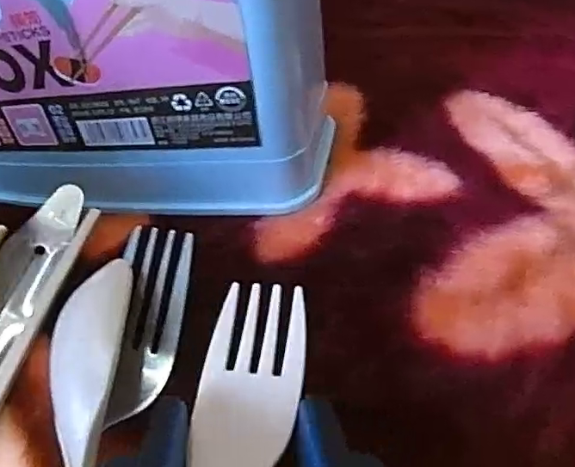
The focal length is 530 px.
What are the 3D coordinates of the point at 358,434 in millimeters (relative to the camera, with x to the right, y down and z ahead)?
(18, 48, 120)

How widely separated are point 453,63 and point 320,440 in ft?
0.668

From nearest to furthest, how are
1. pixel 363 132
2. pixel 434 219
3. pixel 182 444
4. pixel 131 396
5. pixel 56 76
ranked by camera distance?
pixel 182 444
pixel 131 396
pixel 56 76
pixel 434 219
pixel 363 132

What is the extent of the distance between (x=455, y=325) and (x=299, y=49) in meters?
0.091

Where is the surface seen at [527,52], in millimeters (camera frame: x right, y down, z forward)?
(128, -97, 248)

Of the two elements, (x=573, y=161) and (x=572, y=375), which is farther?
(x=573, y=161)

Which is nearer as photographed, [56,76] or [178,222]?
[56,76]

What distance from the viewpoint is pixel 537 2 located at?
0.962ft

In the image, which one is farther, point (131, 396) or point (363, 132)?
point (363, 132)

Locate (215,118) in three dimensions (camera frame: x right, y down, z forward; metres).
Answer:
(-0.021, -0.035, 0.158)

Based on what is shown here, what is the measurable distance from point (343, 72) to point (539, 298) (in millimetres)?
142

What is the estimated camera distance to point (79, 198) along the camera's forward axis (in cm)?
17.1

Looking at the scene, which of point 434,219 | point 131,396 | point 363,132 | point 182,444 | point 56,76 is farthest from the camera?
point 363,132

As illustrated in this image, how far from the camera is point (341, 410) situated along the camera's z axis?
0.125 m

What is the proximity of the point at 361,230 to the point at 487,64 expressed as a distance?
0.434 feet

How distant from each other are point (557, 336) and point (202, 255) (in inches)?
4.42

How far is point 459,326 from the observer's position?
14.1 centimetres

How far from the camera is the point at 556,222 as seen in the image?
168 mm

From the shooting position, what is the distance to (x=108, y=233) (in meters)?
0.178

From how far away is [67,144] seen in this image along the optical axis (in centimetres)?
17.3

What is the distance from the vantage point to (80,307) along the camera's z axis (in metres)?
0.130

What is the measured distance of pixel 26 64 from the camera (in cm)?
14.7

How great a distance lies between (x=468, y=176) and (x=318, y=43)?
7.2 centimetres
